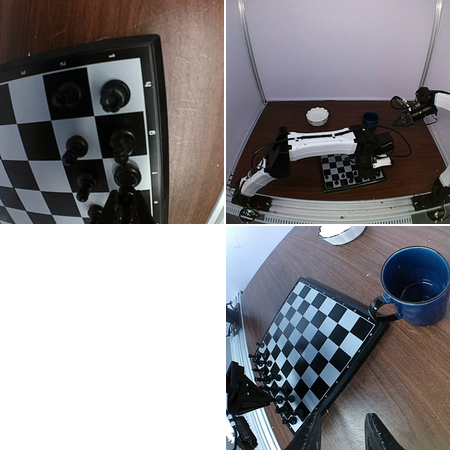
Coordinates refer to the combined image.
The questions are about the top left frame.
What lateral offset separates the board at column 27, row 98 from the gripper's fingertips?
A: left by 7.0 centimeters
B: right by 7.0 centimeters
A: left by 7.0 centimeters
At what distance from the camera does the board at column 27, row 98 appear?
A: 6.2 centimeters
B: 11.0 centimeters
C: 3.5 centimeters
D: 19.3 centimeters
B: 11.0 centimeters
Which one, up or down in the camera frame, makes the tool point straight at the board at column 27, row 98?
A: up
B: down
A: up
